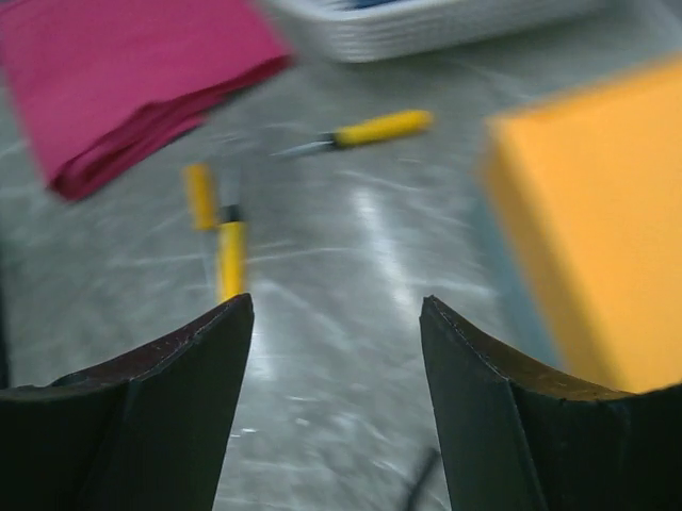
point [148, 441] distance from viewpoint: 7.5cm
closest to lens, point [634, 372] or point [418, 193]: point [634, 372]
closer to camera (point [354, 482] vs point [487, 60]): point [354, 482]
point [635, 428] depth: 4.1cm
3D dist point [506, 34] to point [148, 441]: 47.8cm
true distance point [354, 482] to point [418, 193]: 25.3cm
